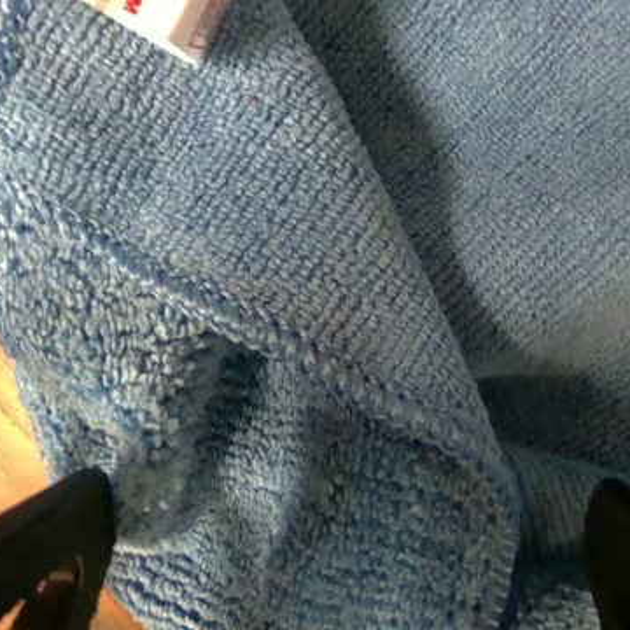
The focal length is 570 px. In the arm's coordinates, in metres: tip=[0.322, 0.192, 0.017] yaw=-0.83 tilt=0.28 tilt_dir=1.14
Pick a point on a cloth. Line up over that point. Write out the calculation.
Cloth: pixel (447, 261)
Going straight down, the gripper lands at: (346, 515)
Gap right in the image ≈ 0.017 m
Gap up in the image ≈ 0.042 m
Image right, in the arm's axes = (cos(yaw), sin(yaw)) = (cos(-0.83), sin(-0.83)) = (0.675, -0.738)
Image up, in the arm's axes = (-sin(yaw), cos(yaw)) = (0.738, 0.675)
Move = gap right × image right + gap up × image up = 0.017 × (0.675, -0.738) + 0.042 × (0.738, 0.675) = (0.042, 0.016) m
New position = tip + move = (0.322, 0.192) + (0.042, 0.016) = (0.364, 0.208) m
Length of the move = √(0.042² + 0.016²) = 0.045 m
Lined up to begin with (within 0.02 m)? 0.045 ≥ 0.02, so no
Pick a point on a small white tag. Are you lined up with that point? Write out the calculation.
Small white tag: pixel (163, 28)
Going straight down, the gripper lands at: (346, 515)
Gap right in the image ≈ -0.026 m
Gap up in the image ≈ 0.077 m
Image right, in the arm's axes = (cos(yaw), sin(yaw)) = (cos(-0.83), sin(-0.83)) = (0.675, -0.738)
Image up, in the arm's axes = (-sin(yaw), cos(yaw)) = (0.738, 0.675)
Move = gap right × image right + gap up × image up = -0.026 × (0.675, -0.738) + 0.077 × (0.738, 0.675) = (0.039, 0.071) m
New position = tip + move = (0.322, 0.192) + (0.039, 0.071) = (0.361, 0.263) m
Length of the move = √(0.039² + 0.071²) = 0.081 m
Lined up (within 0.02 m)? 0.081 ≥ 0.02, so no
